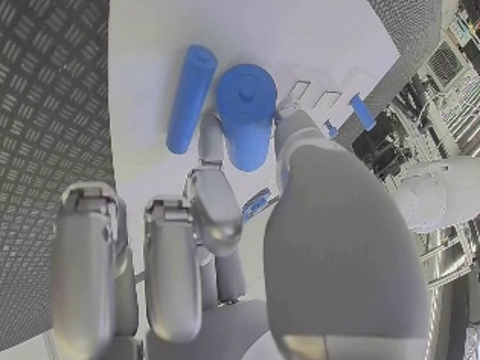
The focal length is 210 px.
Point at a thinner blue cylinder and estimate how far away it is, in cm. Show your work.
Position in the image: (189, 96)
Opposite edges: (173, 151), (205, 47)
Apparent size = sqrt((205 - 173)^2 + (151 - 47)^2) = 109 px
Real size: about 5.4 cm
Depth = focal length * real size / apparent size = 210 * 5.4 / 109 = 10.4 cm
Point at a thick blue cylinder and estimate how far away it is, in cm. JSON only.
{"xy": [249, 113], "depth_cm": 11.1}
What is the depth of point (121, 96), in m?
0.088
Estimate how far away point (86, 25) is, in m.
0.054
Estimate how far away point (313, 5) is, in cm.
11.2
